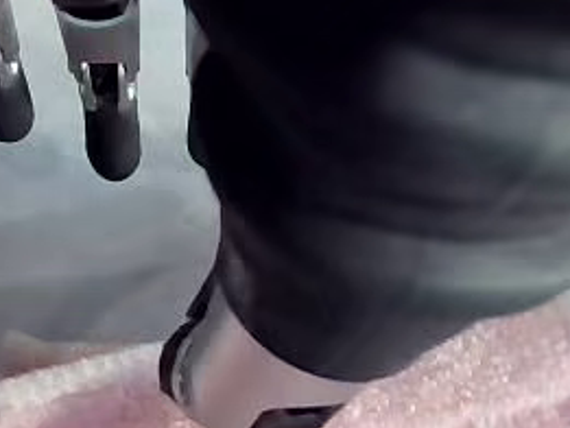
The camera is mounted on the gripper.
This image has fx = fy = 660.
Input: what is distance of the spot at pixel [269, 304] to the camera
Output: The camera is separated from the spot at pixel [269, 304] by 0.08 meters.
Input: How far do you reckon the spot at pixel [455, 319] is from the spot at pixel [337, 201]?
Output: The direct distance between the spot at pixel [455, 319] and the spot at pixel [337, 201] works out to 0.02 meters.
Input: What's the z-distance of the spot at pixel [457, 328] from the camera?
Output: From where the picture was taken, the spot at pixel [457, 328] is about 0.08 meters away.
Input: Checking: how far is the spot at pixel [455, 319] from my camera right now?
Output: Along the camera's viewing axis, the spot at pixel [455, 319] is 0.07 meters out.
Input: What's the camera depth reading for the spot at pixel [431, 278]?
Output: The photo places the spot at pixel [431, 278] at a depth of 0.07 meters.
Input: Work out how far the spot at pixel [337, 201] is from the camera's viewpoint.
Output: Relative to the camera, the spot at pixel [337, 201] sits at a depth of 0.06 meters.
